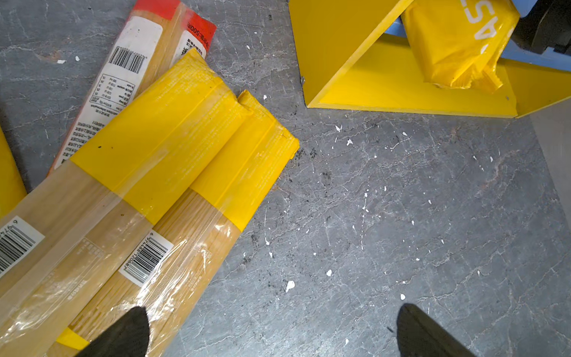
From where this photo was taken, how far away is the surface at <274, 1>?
37.2 cm
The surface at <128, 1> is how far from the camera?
28.7 cm
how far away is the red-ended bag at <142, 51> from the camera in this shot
24.9 cm
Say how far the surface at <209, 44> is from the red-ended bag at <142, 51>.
8.2 cm
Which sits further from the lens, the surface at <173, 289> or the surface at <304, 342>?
The surface at <304, 342>
